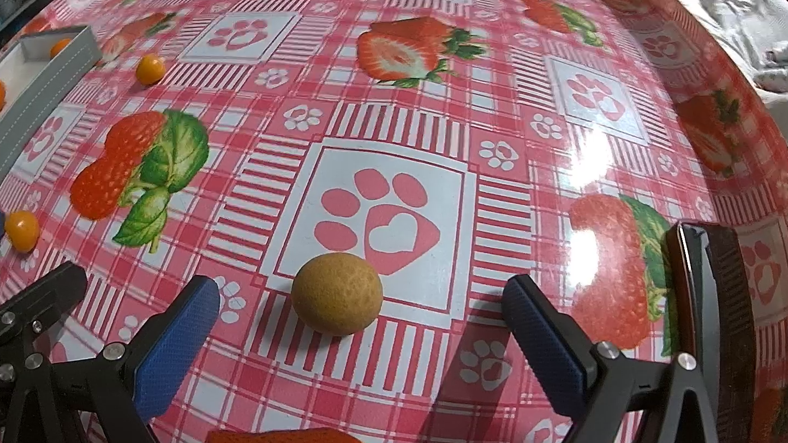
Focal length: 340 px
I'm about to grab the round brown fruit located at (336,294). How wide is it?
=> 1.1in
